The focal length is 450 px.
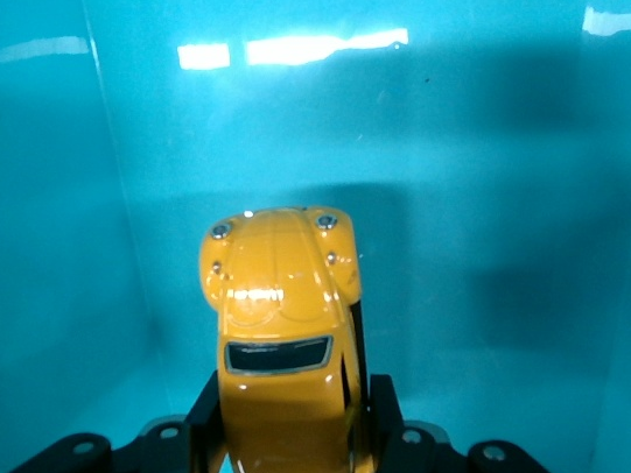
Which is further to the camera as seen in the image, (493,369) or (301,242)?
(493,369)

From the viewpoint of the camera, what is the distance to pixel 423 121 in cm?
17.7

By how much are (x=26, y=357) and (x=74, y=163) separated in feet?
0.242

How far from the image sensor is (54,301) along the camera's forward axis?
170 millimetres

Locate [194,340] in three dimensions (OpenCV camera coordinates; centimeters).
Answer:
(-6.2, 5.3, 23.1)

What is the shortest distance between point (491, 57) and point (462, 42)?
0.040ft

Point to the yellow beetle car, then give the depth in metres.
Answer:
[282,343], 0.123 metres

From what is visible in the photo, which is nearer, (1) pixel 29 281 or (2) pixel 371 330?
(1) pixel 29 281

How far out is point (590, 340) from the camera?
0.195m

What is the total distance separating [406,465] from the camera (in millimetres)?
100

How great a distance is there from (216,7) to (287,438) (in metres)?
0.156

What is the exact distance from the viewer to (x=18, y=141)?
0.510ft

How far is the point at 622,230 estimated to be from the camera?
0.177m

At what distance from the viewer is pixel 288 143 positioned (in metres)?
0.188

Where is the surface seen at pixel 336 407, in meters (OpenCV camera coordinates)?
(0.006, 0.046, 0.122)

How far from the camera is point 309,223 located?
13.2 cm

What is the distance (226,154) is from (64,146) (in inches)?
2.41
